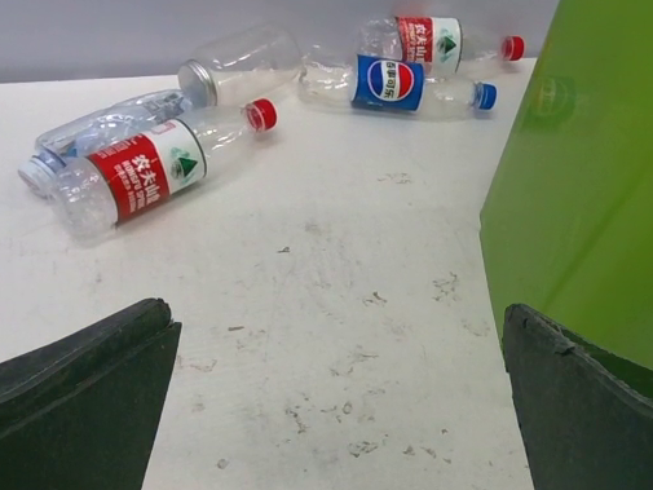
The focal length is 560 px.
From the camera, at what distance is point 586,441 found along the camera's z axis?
3.61 inches

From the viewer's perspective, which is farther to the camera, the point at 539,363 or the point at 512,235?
the point at 512,235

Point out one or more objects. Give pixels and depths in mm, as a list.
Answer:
- Pepsi bottle (393, 83): 629 mm
- red-label bottle (139, 171): 488 mm

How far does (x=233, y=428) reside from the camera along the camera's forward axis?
412mm

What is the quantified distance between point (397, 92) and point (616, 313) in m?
0.38

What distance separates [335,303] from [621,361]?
0.39 meters

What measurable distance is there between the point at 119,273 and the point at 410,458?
0.932ft

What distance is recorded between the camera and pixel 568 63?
0.37 meters

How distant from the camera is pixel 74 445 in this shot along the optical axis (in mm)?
99

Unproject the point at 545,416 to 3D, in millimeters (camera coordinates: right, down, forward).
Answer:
(46, 36, 113)

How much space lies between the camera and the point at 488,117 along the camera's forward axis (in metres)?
0.68

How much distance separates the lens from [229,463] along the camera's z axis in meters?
0.40

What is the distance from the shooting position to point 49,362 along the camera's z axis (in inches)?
3.92

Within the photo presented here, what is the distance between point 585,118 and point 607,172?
0.158 feet

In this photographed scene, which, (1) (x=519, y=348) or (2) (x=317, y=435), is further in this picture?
(2) (x=317, y=435)

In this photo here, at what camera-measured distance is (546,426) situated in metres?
0.11

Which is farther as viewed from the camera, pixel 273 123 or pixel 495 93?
pixel 495 93

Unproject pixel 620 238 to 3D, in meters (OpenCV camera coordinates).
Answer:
(0.166, -0.004, 0.307)
